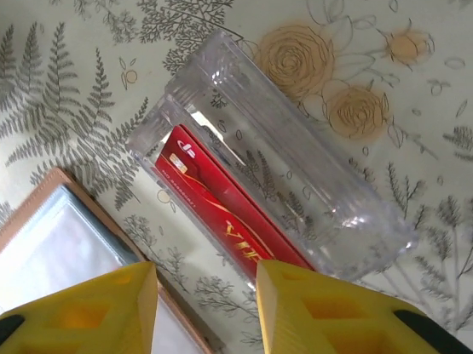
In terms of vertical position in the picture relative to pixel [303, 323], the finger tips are further up.
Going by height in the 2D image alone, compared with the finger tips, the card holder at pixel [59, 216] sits higher.
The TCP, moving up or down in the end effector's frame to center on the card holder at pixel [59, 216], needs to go 5.0 cm down.
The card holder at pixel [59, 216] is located 14.0 cm from the end effector's fingertips.
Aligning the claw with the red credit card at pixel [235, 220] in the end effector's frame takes 1.5 cm to the right and 2.4 cm down.
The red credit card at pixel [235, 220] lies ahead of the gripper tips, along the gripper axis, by 5.8 cm.
